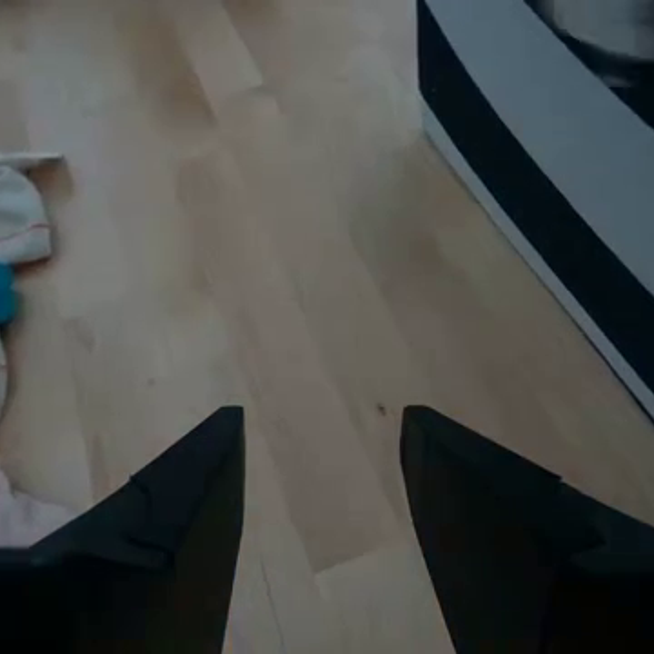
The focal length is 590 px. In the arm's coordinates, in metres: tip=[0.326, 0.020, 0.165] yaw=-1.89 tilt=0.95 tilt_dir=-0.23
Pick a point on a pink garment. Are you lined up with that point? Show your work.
Pink garment: pixel (20, 518)
Going straight down, the gripper lands at: (342, 593)
Gap right in the image ≈ -0.148 m
Gap up in the image ≈ 0.033 m
Image right, in the arm's axes = (cos(yaw), sin(yaw)) = (cos(-1.89), sin(-1.89)) = (-0.314, -0.949)
Image up, in the arm's axes = (-sin(yaw), cos(yaw)) = (0.949, -0.314)
Move = gap right · image right + gap up · image up = -0.148 · (-0.314, -0.949) + 0.033 · (0.949, -0.314) = (0.078, 0.130) m
New position = tip + move = (0.326, 0.020) + (0.078, 0.130) = (0.404, 0.150) m
Distance to move = √(0.078² + 0.130²) = 0.152 m
Lined up (within 0.02 m)? 0.152 ≥ 0.02, so no
